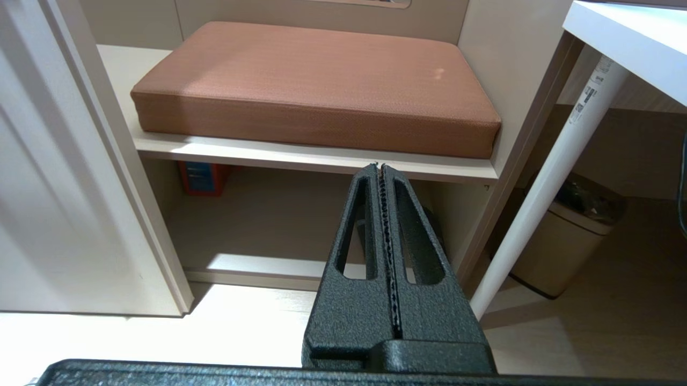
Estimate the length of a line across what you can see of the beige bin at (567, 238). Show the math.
Real span: about 32.3 cm
Endpoints: (535, 290), (601, 186)
Apparent span = sqrt((601 - 535)^2 + (290 - 186)^2) = 123 px
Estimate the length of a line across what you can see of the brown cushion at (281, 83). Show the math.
Real span: about 67.3 cm
Endpoints: (147, 73), (489, 100)
Apparent span = sqrt((489 - 147)^2 + (100 - 73)^2) = 343 px
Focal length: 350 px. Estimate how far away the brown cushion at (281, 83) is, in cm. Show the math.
Distance from the camera = focal length * real span / apparent span = 350 * 67.3 / 343 = 68.7 cm
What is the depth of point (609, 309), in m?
0.941
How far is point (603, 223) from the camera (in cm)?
76.6
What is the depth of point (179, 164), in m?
0.989
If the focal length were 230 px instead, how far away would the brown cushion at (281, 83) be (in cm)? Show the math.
Distance from the camera = focal length * real span / apparent span = 230 * 67.3 / 343 = 45.1 cm
